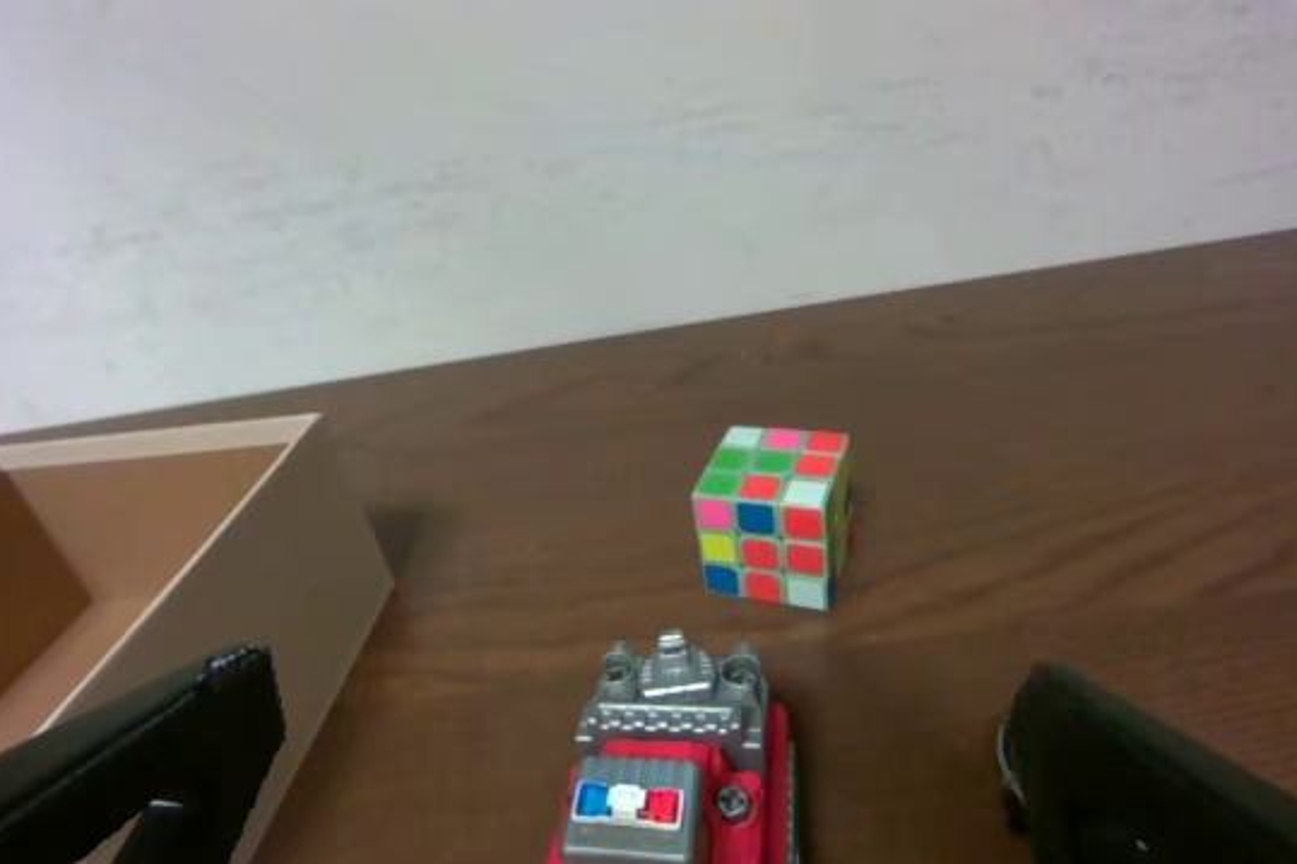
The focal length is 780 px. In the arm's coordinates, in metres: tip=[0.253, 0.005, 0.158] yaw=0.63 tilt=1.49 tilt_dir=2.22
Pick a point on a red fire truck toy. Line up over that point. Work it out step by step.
Red fire truck toy: pixel (684, 771)
Going straight down, the gripper lands: below the picture
Gap right in the picture ≈ -0.009 m
Gap up in the picture ≈ 0.056 m
Picture right, in the arm's axes = (cos(yaw), sin(yaw)) = (cos(0.63), sin(0.63)) = (0.808, 0.589)
Picture up, in the arm's axes = (-sin(yaw), cos(yaw)) = (-0.589, 0.808)
Move = gap right × picture right + gap up × picture up = -0.009 × (0.808, 0.589) + 0.056 × (-0.589, 0.808) = (-0.040, 0.040) m
Goal = tip + move = (0.253, 0.005) + (-0.040, 0.040) = (0.213, 0.045) m
Length of the move = √((-0.040)² + 0.040²) = 0.057 m
Lined up to begin with (within 0.02 m)? 0.057 ≥ 0.02, so no
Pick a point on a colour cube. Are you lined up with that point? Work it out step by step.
Colour cube: pixel (773, 518)
Going straight down, the gripper lands: below the picture
Gap right in the picture ≈ 0.027 m
Gap up in the picture ≈ 0.190 m
Picture right, in the arm's axes = (cos(yaw), sin(yaw)) = (cos(0.63), sin(0.63)) = (0.808, 0.589)
Picture up, in the arm's axes = (-sin(yaw), cos(yaw)) = (-0.589, 0.808)
Move = gap right × picture right + gap up × picture up = 0.027 × (0.808, 0.589) + 0.190 × (-0.589, 0.808) = (-0.090, 0.169) m
Goal = tip + move = (0.253, 0.005) + (-0.090, 0.169) = (0.163, 0.174) m
Length of the move = √((-0.090)² + 0.169²) = 0.191 m
Lined up (within 0.02 m)? 0.191 ≥ 0.02, so no
